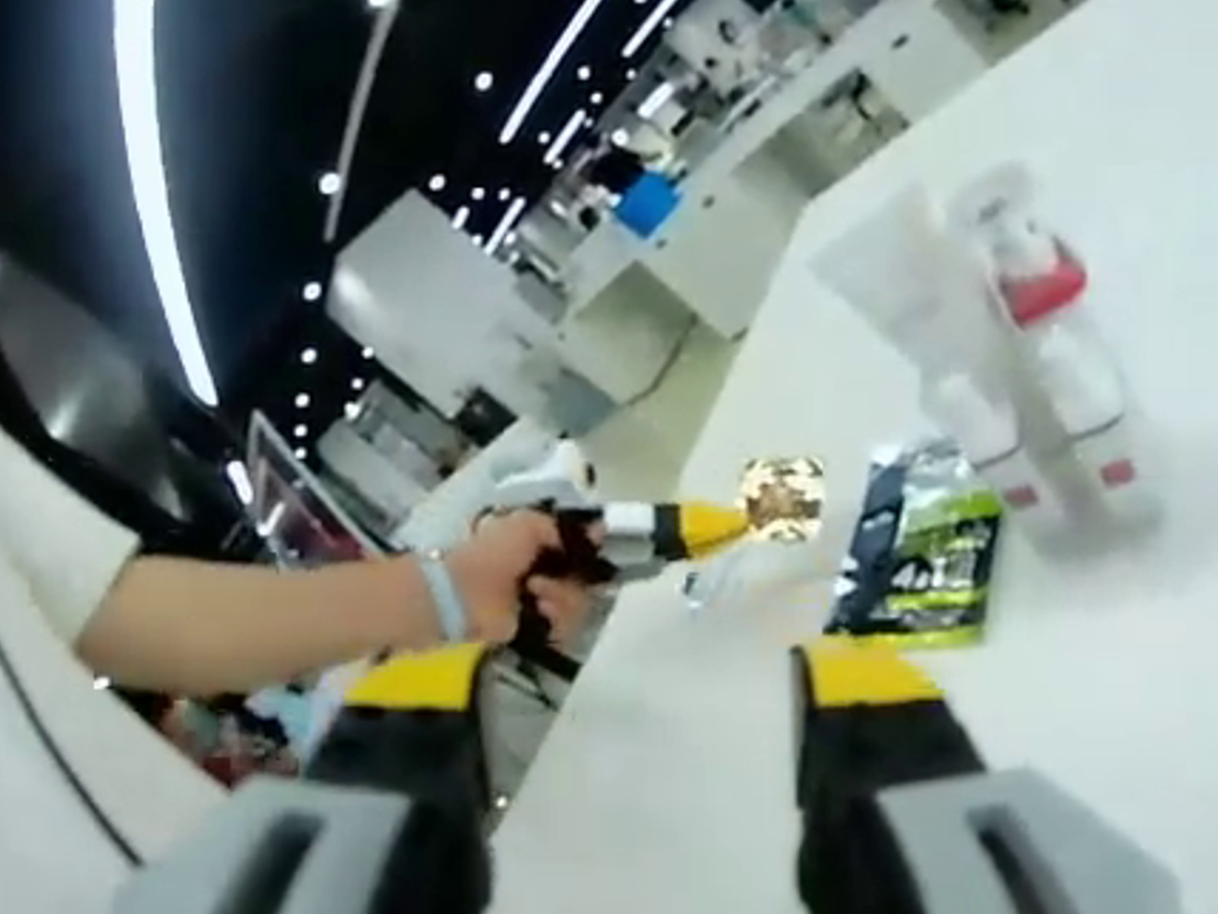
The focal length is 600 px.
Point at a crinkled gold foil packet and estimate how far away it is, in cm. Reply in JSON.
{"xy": [784, 491], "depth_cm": 39.3}
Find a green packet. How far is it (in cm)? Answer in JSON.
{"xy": [914, 576], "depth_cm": 30.5}
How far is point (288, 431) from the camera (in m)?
4.842
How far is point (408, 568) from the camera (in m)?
0.358
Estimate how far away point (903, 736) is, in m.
0.072
